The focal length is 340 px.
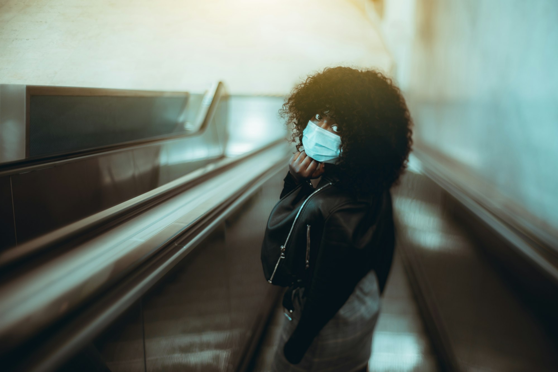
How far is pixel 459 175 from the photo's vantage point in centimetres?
249

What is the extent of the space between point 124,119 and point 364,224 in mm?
1968

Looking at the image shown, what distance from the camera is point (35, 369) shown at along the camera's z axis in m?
0.46

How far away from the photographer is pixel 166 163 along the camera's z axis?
94.3 inches

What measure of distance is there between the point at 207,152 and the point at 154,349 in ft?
9.97

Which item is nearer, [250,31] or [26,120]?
[26,120]

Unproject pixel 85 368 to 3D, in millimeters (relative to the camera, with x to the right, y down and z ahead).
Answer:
(-323, 305, 562)

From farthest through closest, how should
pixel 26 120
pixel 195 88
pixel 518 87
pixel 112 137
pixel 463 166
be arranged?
pixel 195 88, pixel 463 166, pixel 112 137, pixel 518 87, pixel 26 120

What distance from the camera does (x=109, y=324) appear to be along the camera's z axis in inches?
24.3

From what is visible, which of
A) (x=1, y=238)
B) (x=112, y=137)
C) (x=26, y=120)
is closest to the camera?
(x=1, y=238)

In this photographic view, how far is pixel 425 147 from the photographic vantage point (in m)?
3.98

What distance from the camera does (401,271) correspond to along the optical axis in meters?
3.10

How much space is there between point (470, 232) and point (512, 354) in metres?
0.61

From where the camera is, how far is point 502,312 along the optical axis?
3.84ft

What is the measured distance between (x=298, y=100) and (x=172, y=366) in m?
0.76

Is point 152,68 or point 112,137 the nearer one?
point 152,68

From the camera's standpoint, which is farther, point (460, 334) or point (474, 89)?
point (474, 89)

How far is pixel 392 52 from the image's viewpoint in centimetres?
559

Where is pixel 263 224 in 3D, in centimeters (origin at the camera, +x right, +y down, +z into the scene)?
(-8, 19, 162)

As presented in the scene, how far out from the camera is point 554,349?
83 cm

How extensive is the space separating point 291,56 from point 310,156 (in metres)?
3.82

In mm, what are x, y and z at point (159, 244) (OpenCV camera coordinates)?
(-301, 149, 850)

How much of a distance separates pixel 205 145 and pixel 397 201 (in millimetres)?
2155
